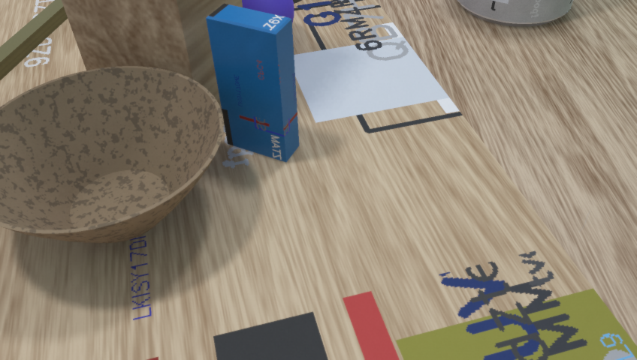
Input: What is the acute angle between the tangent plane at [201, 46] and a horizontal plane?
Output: 90°.
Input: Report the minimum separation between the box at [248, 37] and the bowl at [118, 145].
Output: 0.3 inches.
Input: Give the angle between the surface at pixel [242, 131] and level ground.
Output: 90°.
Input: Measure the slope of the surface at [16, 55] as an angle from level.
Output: 89°.
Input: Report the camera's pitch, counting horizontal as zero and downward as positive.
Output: 44°.
